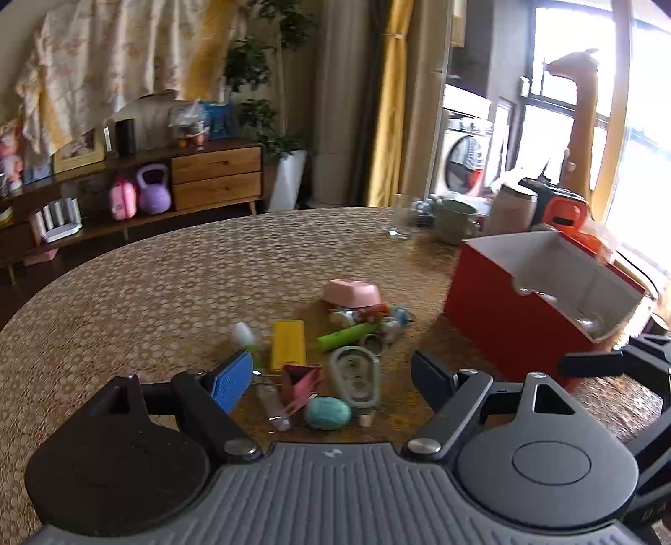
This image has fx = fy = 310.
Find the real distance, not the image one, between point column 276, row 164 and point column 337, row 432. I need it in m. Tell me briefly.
Close to 1.631 m.
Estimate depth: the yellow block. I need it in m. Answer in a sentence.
It's roughly 0.298 m from the lens.
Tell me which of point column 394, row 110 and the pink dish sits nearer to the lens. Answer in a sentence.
The pink dish is nearer.
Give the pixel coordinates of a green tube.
column 346, row 336
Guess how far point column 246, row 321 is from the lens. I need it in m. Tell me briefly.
Somewhere near 0.369 m.
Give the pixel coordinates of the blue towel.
I can't find the blue towel in this picture.
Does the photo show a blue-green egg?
Yes
